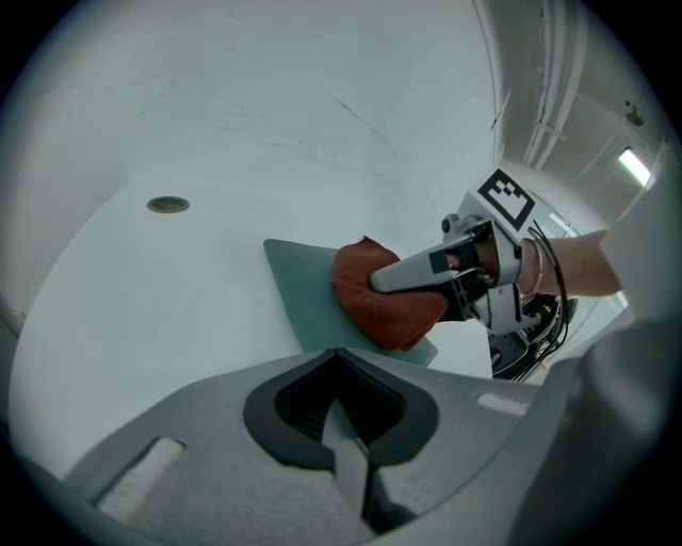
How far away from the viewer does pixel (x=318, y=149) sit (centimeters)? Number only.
35.2

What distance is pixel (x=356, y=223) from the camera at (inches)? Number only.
24.7

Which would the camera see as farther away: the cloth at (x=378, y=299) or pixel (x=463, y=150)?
pixel (x=463, y=150)

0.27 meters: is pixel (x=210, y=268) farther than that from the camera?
no

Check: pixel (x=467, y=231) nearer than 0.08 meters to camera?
no

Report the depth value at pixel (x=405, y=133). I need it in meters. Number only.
0.460

